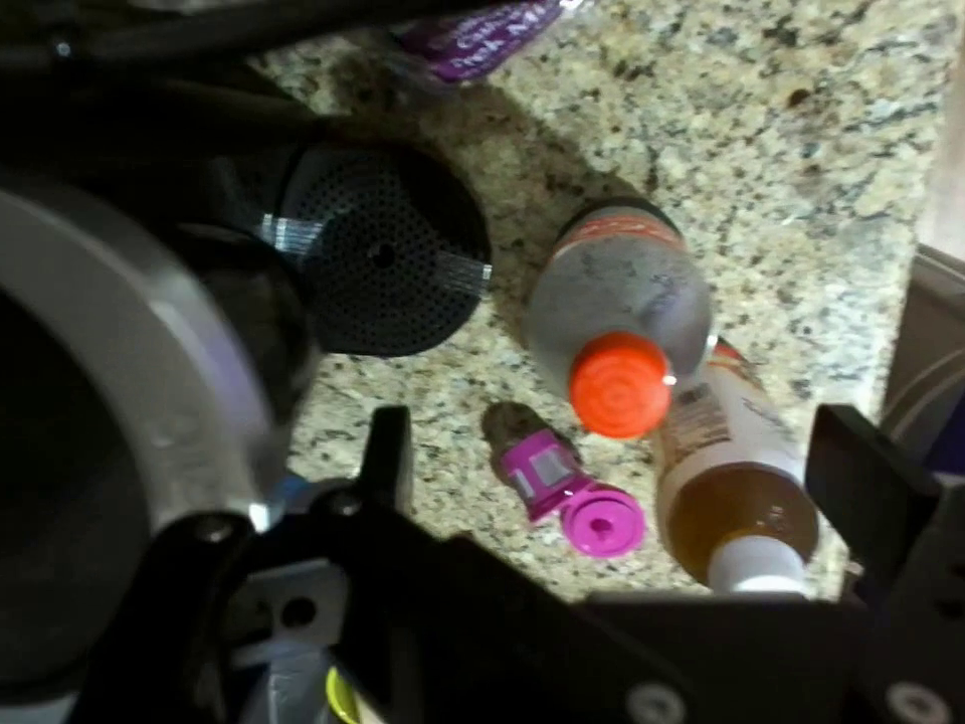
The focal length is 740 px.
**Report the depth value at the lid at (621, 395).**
21.7 cm.

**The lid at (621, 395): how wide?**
2.8 cm.

